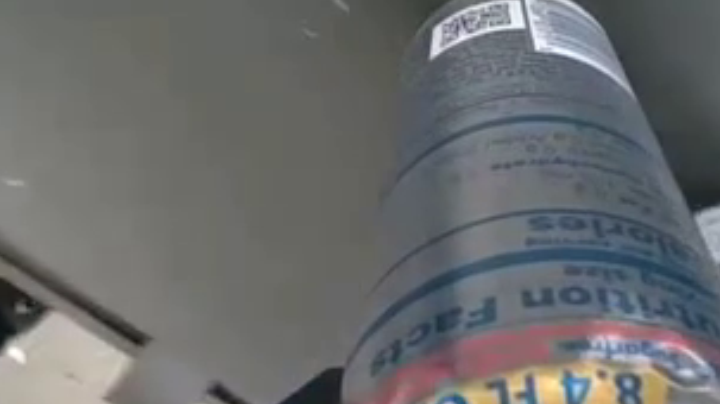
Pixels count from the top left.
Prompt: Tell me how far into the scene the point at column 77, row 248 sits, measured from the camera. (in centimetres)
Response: 25.5

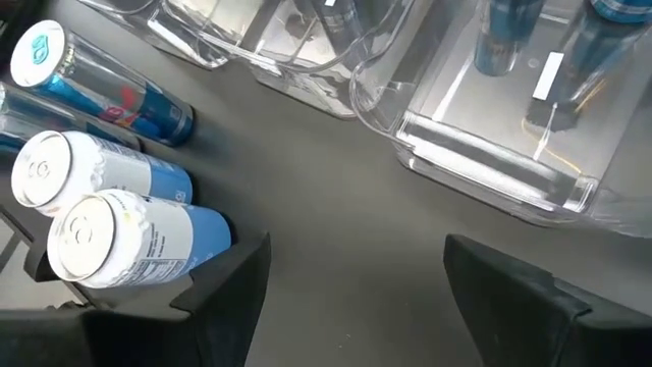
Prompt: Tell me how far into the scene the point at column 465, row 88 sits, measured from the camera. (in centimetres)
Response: 27.0

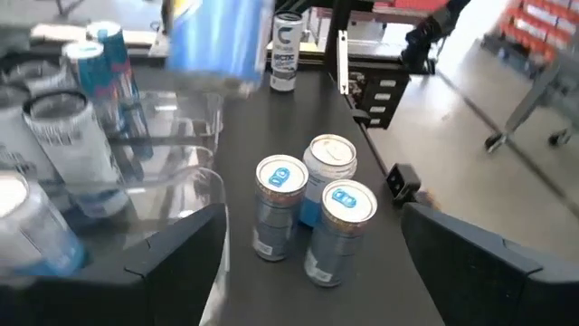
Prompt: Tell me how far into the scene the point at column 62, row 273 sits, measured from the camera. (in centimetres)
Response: 30.3

